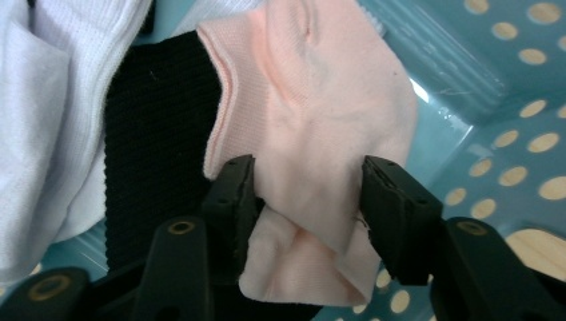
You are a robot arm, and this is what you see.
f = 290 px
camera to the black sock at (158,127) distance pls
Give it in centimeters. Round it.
It's 11 centimeters away.
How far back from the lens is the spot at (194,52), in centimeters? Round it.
It's about 11 centimeters away.
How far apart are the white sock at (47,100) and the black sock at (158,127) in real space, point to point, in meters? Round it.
approx 0.03 meters
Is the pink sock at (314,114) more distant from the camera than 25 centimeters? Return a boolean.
false
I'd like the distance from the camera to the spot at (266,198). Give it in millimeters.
Somewhere near 95 millimeters.
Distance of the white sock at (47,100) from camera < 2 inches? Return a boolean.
false
